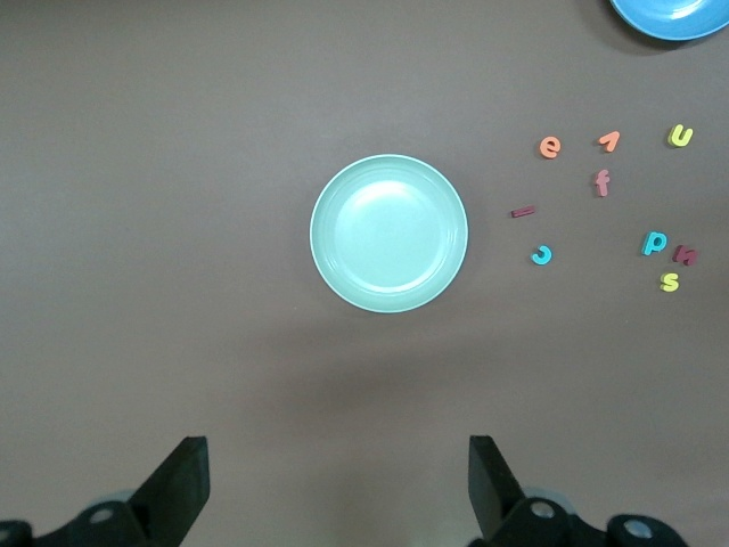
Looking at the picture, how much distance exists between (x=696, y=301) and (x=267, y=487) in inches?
25.55

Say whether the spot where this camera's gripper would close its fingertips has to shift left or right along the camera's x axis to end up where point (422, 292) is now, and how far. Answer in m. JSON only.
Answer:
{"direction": "right", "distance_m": 0.080}

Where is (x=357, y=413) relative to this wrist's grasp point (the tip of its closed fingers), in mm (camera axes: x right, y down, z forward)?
(-5, 125, 450)

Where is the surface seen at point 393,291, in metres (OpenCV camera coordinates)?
(0.033, 0.016, 0.579)

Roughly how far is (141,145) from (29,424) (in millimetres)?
425

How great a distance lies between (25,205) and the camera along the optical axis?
1.878 ft

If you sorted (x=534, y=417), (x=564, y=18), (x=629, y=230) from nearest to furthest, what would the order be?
(x=564, y=18) < (x=629, y=230) < (x=534, y=417)

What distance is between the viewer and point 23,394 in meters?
0.611

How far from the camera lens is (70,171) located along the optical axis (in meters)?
0.566

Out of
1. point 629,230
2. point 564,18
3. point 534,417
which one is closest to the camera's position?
point 564,18

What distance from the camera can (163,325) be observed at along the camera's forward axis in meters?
0.596

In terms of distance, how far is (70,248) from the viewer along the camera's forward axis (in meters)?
0.581

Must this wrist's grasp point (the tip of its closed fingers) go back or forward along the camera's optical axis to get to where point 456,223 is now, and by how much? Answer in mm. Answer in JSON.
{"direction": "forward", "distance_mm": 394}

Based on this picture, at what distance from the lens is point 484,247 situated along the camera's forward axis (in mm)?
580

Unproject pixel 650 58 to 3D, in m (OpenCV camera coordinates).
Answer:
(0.352, -0.274, 0.544)

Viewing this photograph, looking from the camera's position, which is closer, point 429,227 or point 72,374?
point 429,227

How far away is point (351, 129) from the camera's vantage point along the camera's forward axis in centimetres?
55.8

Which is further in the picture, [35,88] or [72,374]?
[72,374]

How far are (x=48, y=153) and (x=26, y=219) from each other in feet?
0.303

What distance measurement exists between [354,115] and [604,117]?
12.45 inches

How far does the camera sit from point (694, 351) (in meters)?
0.601

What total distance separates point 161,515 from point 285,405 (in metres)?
0.513

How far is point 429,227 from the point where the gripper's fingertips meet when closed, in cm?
43.5

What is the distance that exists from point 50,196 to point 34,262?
9.2cm

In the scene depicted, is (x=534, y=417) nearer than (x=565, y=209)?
No

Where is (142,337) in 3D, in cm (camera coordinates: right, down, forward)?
(-30.7, 8.1, 59.9)

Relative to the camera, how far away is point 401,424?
0.617m
